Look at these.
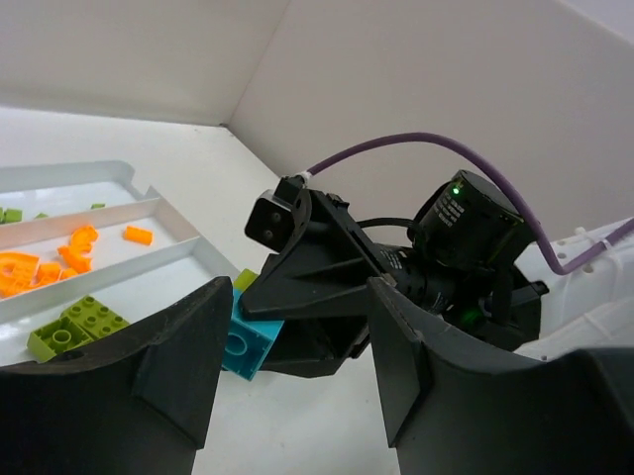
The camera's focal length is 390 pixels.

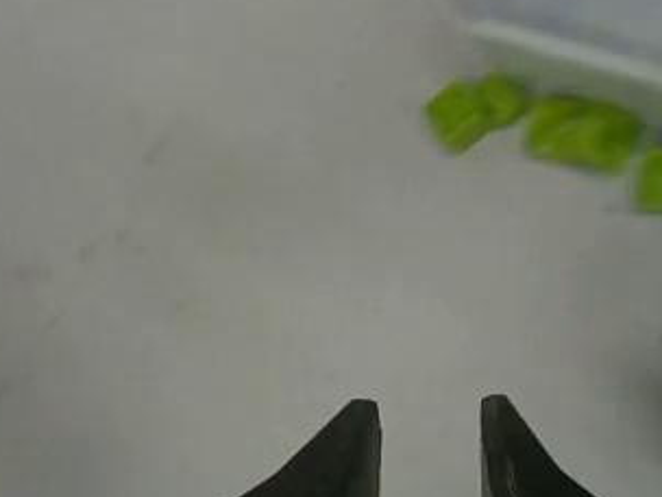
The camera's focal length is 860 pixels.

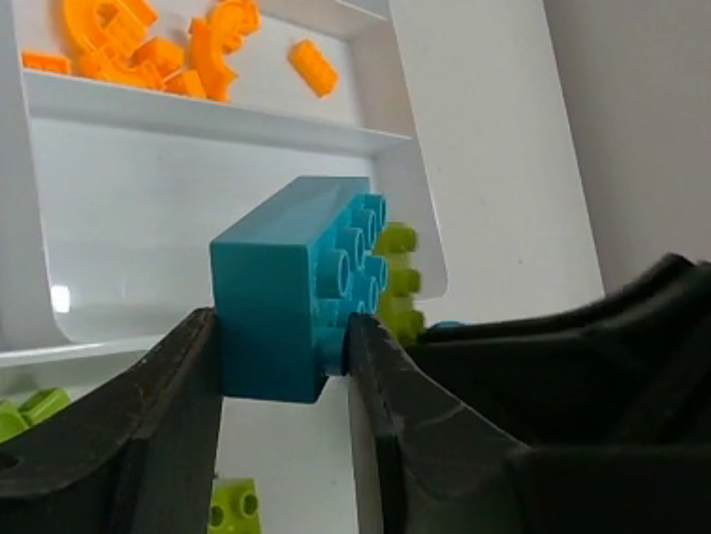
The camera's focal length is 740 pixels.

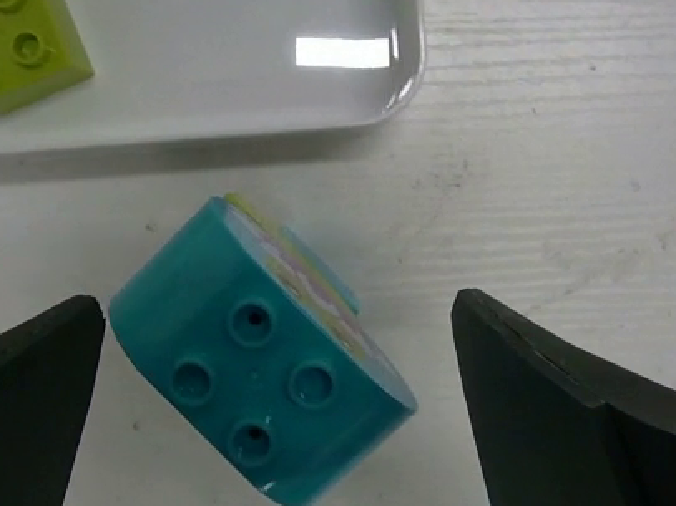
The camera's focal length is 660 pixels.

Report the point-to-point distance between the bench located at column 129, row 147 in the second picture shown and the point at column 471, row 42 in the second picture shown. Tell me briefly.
Around 15.0cm.
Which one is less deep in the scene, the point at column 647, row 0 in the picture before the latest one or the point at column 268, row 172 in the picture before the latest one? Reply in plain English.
The point at column 268, row 172 in the picture before the latest one, I think.
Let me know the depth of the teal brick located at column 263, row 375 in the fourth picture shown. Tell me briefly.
12.2cm from the camera.
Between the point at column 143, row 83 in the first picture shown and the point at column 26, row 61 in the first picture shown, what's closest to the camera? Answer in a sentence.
The closer one is the point at column 26, row 61 in the first picture shown.
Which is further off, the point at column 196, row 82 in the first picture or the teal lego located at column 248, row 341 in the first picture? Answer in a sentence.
The point at column 196, row 82 in the first picture is farther.
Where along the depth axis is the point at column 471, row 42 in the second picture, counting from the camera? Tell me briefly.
About 28.3cm from the camera.
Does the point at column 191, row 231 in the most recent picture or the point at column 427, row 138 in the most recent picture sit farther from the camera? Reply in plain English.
the point at column 427, row 138 in the most recent picture
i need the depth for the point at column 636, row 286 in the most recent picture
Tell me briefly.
Roughly 20.1cm.
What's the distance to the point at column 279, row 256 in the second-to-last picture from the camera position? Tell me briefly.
13.2cm from the camera.
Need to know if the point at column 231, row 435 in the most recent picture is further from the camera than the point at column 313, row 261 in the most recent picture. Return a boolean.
False
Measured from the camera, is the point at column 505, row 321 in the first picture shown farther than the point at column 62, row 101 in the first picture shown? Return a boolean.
False
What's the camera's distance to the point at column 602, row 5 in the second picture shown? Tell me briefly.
Depth: 26.0cm.
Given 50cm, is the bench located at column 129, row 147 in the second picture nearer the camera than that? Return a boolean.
True
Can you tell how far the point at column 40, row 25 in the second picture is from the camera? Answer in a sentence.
I'd say 40.7cm.
